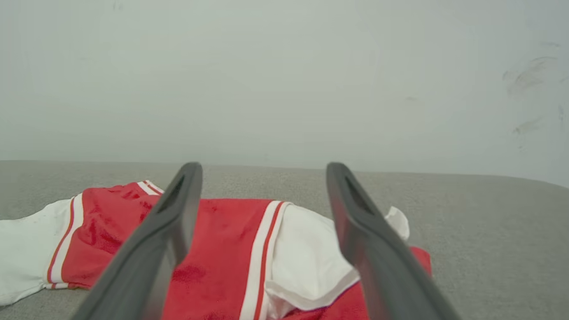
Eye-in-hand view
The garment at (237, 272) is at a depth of 0.225 metres.
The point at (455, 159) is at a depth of 0.623 metres.
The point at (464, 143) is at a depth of 0.607 metres.
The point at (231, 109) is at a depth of 0.623 metres.
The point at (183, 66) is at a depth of 0.595 metres.
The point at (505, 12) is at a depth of 0.509 metres.
